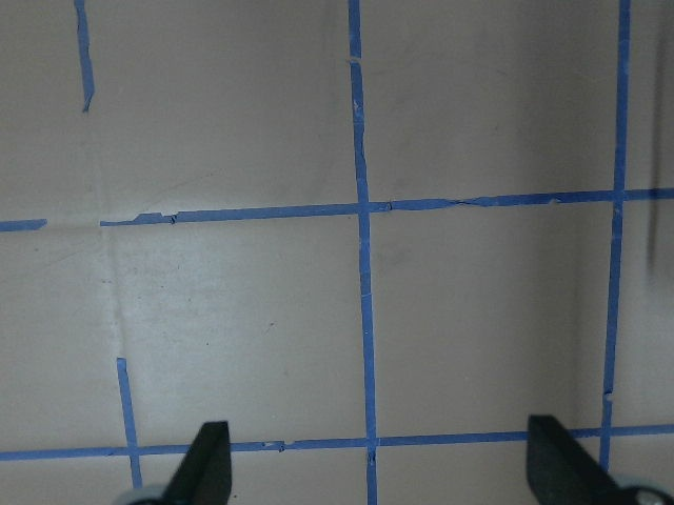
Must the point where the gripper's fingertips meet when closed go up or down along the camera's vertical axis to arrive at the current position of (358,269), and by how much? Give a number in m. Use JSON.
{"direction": "up", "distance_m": 0.040}

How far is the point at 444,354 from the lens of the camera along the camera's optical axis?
480 millimetres

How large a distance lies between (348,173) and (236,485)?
34.2cm

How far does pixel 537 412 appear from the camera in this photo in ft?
1.606

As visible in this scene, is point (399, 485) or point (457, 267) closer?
point (457, 267)

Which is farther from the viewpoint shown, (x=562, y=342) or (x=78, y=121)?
(x=562, y=342)

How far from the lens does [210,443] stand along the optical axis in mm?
129

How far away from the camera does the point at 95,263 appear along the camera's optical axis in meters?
0.468

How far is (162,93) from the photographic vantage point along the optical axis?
0.441 meters

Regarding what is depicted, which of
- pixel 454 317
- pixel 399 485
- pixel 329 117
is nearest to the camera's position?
pixel 329 117

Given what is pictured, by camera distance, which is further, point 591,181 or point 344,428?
point 344,428

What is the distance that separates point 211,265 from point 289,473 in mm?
231

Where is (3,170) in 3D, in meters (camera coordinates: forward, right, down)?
(0.454, -0.319, -0.074)

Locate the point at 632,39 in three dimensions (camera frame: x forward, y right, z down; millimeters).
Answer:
(429, 257, -186)

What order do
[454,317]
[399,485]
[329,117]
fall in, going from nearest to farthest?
[329,117] → [454,317] → [399,485]

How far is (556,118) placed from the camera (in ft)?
1.448

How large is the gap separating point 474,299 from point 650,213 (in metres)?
0.182

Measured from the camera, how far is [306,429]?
1.625ft

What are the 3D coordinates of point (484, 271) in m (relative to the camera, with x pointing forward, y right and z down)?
(0.466, 0.136, 0.022)

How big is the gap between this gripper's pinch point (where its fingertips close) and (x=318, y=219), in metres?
0.314

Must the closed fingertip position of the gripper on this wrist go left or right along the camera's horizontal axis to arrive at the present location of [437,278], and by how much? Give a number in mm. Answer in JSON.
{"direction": "right", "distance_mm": 80}

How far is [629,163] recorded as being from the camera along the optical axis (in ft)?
1.468

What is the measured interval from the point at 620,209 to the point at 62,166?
52.3 cm

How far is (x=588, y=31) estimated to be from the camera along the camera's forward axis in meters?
0.429

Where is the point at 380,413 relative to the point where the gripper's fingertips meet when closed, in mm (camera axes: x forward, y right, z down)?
(332, 27, 107)

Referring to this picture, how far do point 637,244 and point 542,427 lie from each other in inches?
15.64

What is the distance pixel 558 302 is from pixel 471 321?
0.086m
